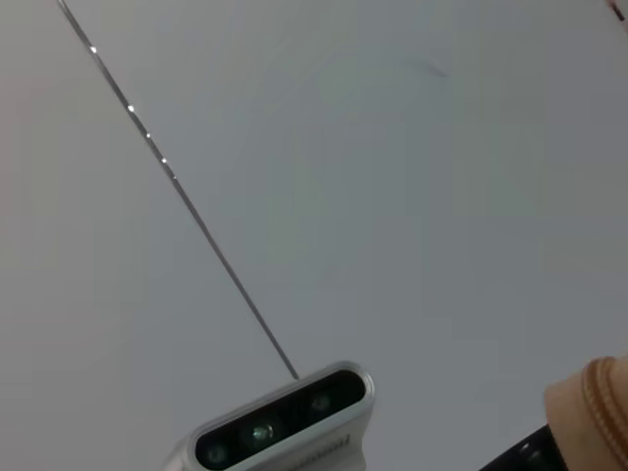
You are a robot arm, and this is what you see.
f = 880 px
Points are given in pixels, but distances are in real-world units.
Q: The spot at (28, 218) is how far from the spot at (114, 196)?
A: 6.8 centimetres
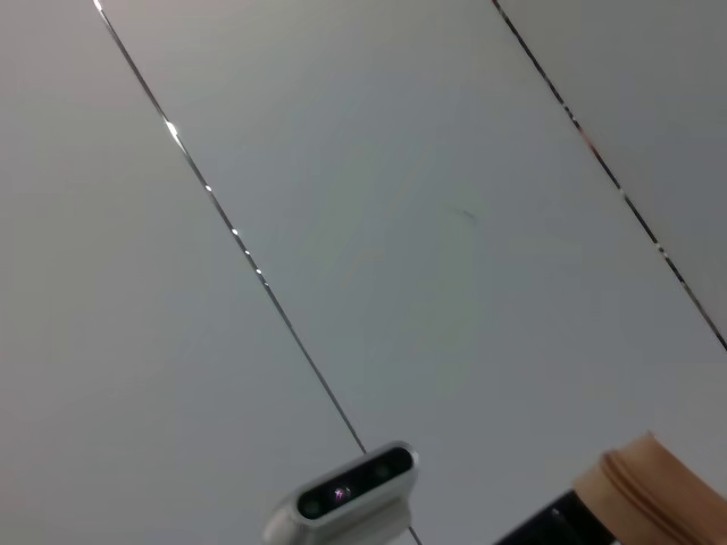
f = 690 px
Q: The spot at (372, 40) is how far from the spot at (177, 439)?
A: 50.7 centimetres
